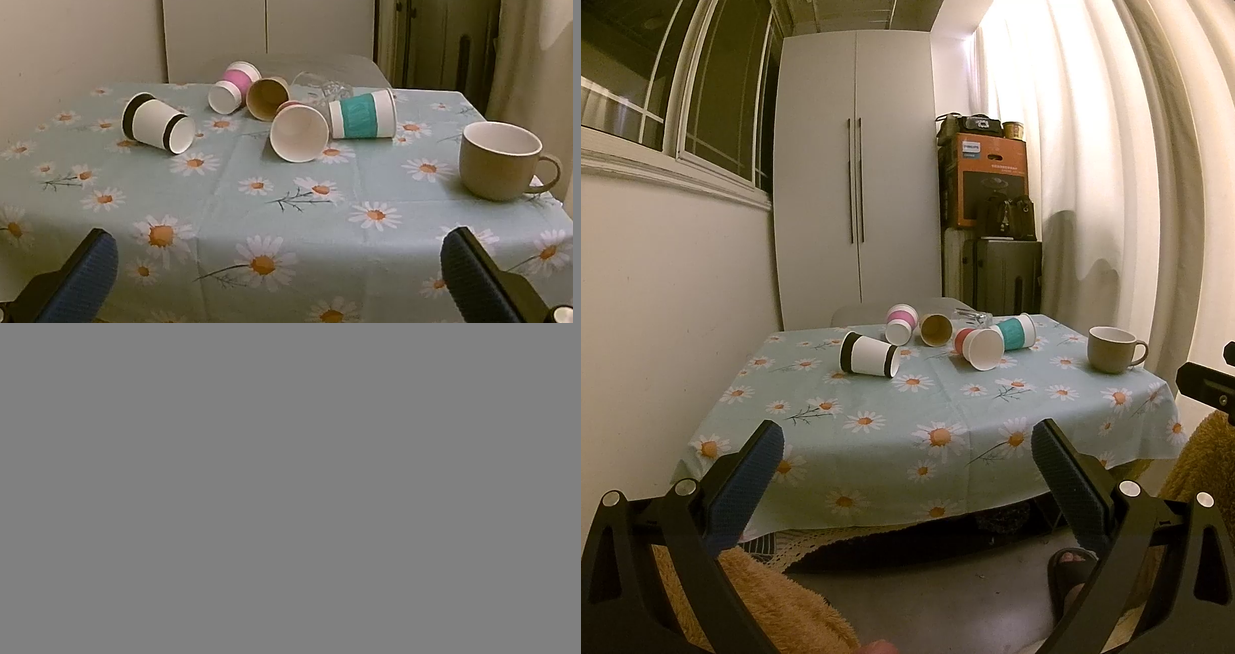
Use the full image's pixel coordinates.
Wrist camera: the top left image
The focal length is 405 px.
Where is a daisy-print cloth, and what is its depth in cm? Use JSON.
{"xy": [255, 232], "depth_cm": 38.0}
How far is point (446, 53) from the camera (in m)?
1.290
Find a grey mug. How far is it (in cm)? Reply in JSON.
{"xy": [503, 161], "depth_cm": 37.8}
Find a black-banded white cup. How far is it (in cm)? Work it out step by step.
Location: (158, 125)
Opposite edges: (148, 146), (168, 105)
Apparent span = sqrt((168 - 148)^2 + (146 - 105)^2) = 46 px
Actual span: about 6.4 cm
Distance = focal length * actual span / apparent span = 405 * 6.4 / 46 = 56.3 cm
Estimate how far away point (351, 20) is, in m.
1.783
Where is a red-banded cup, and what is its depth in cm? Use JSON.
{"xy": [300, 132], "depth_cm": 51.3}
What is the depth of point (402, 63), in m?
1.447
